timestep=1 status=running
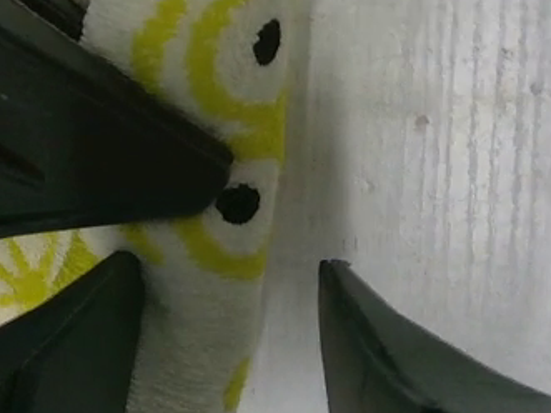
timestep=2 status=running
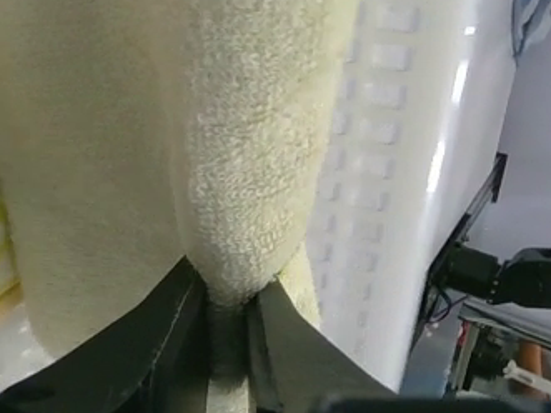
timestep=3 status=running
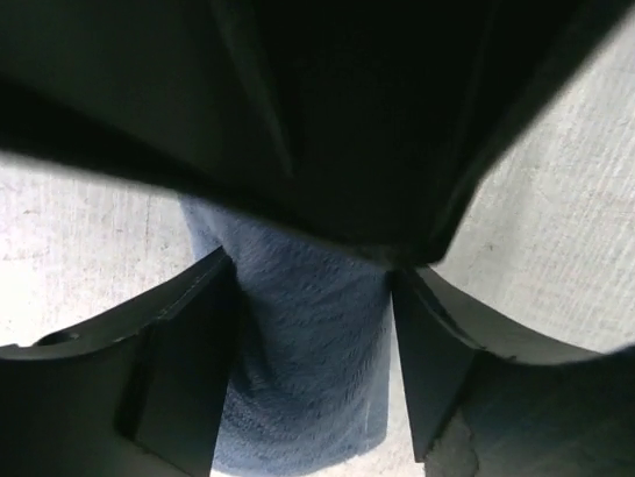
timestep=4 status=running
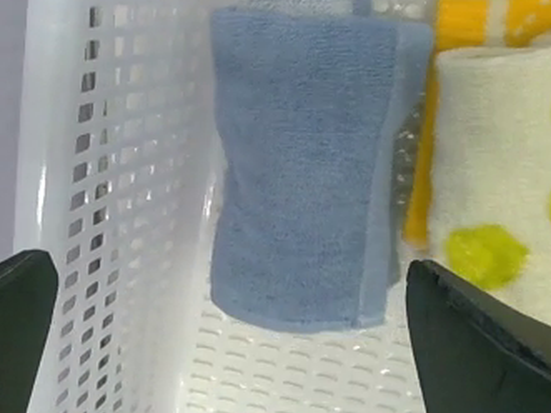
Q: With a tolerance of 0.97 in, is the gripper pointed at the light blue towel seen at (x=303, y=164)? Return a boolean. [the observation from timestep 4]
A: false
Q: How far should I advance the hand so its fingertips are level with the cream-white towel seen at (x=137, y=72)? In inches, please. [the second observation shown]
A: 0.7
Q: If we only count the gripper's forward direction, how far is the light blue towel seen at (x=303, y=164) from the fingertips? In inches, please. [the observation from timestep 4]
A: 3.1
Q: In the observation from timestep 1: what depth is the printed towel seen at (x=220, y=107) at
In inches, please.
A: 5.4
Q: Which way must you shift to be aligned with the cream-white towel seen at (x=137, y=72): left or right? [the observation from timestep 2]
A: left
